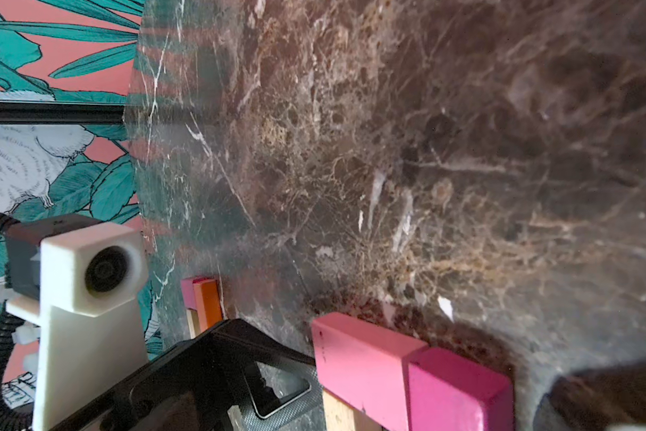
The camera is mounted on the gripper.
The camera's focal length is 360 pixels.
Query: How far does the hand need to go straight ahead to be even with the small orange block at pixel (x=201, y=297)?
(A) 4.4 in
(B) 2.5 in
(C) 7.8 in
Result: C
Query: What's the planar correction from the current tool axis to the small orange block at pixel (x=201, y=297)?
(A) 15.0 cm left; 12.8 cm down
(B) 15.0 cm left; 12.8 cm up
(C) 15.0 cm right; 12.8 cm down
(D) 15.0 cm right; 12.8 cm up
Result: A
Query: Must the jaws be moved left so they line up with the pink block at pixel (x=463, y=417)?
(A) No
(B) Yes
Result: A
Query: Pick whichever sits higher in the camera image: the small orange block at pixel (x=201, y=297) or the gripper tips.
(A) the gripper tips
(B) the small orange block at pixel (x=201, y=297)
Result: B
